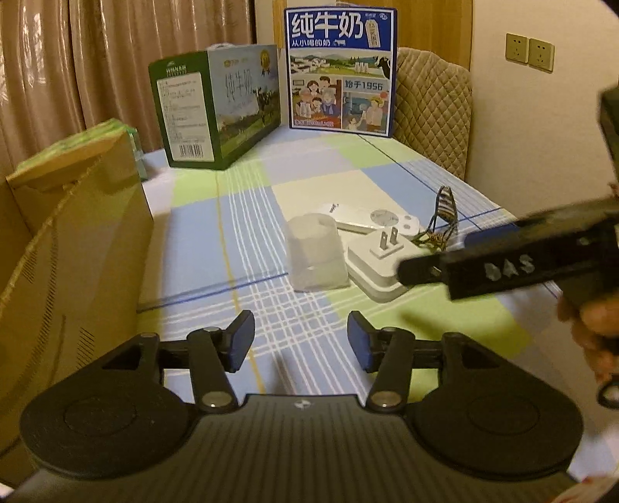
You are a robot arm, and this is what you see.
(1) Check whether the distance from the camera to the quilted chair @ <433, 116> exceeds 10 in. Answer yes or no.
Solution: yes
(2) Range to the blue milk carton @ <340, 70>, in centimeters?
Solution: It's roughly 49.5 cm from the lens.
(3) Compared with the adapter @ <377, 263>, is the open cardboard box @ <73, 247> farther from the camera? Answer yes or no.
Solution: no
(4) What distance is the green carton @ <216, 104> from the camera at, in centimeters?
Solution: Roughly 38.6 cm from the viewpoint.
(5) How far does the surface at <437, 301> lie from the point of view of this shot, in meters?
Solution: Its depth is about 0.233 m.
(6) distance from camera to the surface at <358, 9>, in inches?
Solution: Close to 15.7 in.
